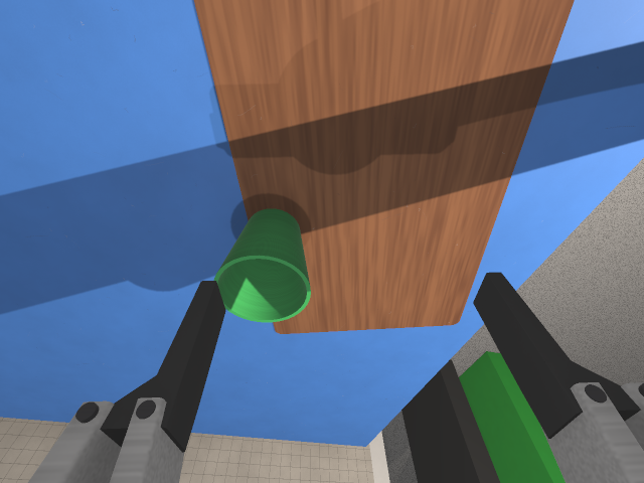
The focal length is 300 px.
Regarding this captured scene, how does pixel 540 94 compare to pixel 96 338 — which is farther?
pixel 96 338

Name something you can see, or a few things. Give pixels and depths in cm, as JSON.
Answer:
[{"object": "cup", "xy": [266, 279], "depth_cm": 27.3}]

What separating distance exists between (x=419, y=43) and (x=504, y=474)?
2428 millimetres

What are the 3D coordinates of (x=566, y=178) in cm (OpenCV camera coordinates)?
(21.2, -5.5, 26.1)

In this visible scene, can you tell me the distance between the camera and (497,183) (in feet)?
0.857

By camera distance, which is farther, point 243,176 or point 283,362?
point 283,362

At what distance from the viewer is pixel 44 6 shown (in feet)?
0.598

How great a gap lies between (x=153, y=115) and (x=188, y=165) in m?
0.042

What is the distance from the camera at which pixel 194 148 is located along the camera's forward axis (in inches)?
9.34

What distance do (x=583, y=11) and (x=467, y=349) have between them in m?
2.277

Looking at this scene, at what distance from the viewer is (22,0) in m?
0.180

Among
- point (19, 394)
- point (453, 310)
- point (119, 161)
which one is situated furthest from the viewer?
point (19, 394)

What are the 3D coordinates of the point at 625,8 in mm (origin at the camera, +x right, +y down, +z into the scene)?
(191, -147, 189)

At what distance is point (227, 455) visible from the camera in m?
0.562

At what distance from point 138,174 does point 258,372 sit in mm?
321

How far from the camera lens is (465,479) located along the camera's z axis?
1.672 metres

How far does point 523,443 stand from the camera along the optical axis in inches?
67.50

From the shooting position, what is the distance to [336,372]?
448mm
